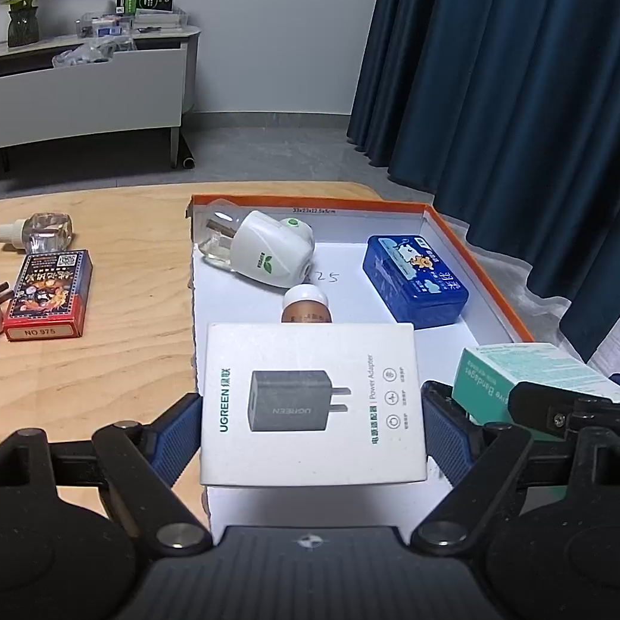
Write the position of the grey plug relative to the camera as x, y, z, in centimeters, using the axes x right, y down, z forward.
-0.1, 3.2, 14.1

